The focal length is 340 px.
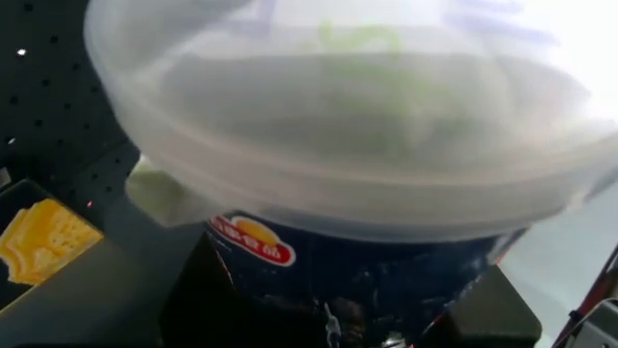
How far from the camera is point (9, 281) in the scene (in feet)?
0.895

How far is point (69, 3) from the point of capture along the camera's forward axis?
0.231 metres

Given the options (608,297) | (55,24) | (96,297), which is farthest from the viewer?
(608,297)

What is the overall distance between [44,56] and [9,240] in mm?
140

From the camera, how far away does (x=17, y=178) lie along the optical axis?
239 millimetres

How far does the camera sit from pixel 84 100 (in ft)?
0.895

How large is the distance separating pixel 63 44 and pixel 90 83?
0.035m

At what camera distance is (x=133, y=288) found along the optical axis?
0.289 metres

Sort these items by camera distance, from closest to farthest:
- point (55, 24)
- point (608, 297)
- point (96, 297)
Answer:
point (55, 24), point (96, 297), point (608, 297)

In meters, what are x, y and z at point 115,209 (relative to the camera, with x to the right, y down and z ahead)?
(-0.195, 0.036, 0.338)

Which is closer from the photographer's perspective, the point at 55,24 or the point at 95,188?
the point at 55,24

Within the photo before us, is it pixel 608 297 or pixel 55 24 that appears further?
pixel 608 297

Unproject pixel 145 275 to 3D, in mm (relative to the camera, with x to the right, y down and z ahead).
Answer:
(-142, 88, 295)

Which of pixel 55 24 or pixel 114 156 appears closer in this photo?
pixel 55 24

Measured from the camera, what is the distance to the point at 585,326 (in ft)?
1.146

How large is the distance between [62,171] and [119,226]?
0.071m

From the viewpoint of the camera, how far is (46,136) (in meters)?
0.266

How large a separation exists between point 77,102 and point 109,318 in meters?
0.177

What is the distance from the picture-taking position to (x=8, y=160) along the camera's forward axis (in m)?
0.254

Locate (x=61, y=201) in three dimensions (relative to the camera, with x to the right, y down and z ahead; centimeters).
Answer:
(-20.0, 2.2, 26.9)

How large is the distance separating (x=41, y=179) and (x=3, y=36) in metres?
0.109

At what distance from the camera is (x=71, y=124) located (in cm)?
27.5

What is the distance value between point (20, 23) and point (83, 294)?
0.215m
